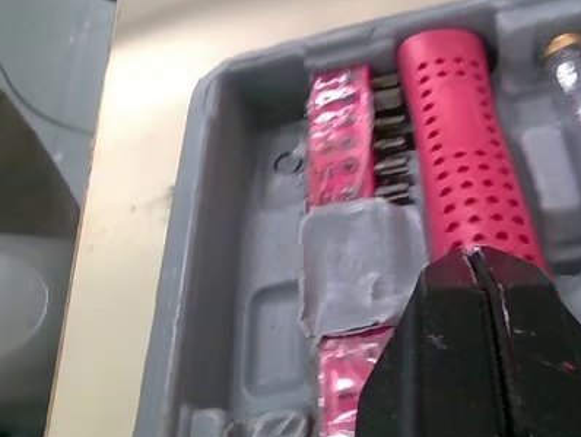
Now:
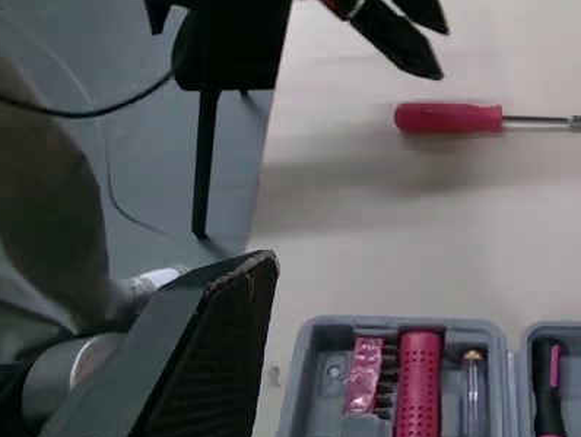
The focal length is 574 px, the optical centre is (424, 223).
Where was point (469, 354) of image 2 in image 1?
[557, 43]
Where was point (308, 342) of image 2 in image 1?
[215, 105]
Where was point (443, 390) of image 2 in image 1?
[517, 130]
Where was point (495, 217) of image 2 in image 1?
out of view
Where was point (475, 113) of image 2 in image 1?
out of view
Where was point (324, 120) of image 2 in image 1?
out of view
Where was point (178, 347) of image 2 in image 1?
on the gripper
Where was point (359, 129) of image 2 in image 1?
out of view
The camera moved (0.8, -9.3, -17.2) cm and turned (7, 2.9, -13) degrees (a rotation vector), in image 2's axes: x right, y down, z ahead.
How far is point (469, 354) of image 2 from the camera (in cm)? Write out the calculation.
In image 1: (557, 43)
Lens distortion: small
Corrected for the turn = (557, 43) rotated by (-7, -2.9, 13) degrees = (552, 148)
Disparity in y = 148 - 354 = -206 px
Pixels from centre = 148 - 223 = -75 px
Depth = (focal length * move down - pixels from centre * move ahead) / disparity = (574 * (-9.3) - (-75) * (-17.2)) / (-206) = (-5338.2 - 1290) / (-206) = -6628.2 / (-206) = 32.2 cm
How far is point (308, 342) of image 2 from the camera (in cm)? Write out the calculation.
In image 1: (215, 105)
Lens distortion: small
Corrected for the turn = (215, 105) rotated by (-7, -2.9, 13) degrees = (211, 128)
Disparity in y = 128 - 342 = -214 px
Pixels from centre = 128 - 223 = -95 px
Depth = (focal length * move down - pixels from centre * move ahead) / disparity = (574 * (-9.3) - (-95) * (-17.2)) / (-214) = (-5338.2 - 1634) / (-214) = -6972.2 / (-214) = 32.6 cm
